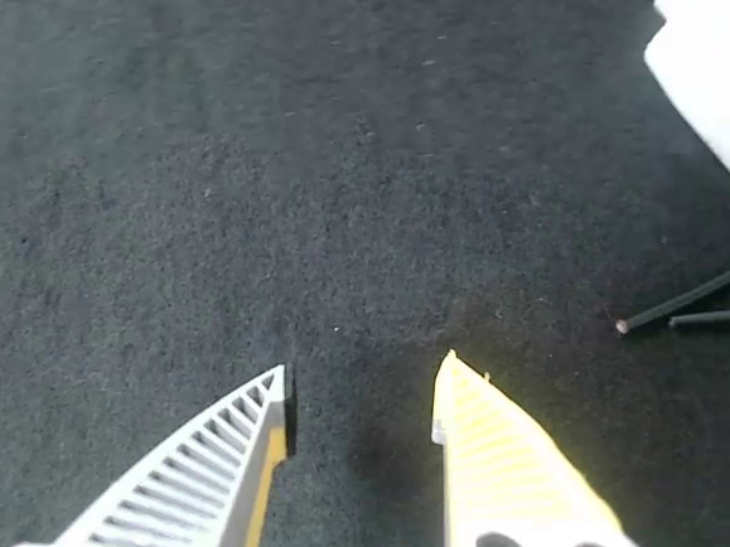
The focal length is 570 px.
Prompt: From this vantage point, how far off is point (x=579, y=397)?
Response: 13.7 cm

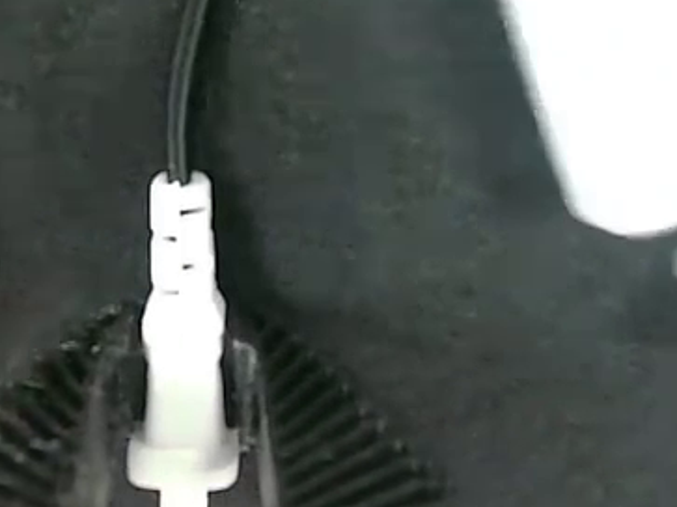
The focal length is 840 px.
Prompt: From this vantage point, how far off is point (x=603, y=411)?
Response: 13.9 cm

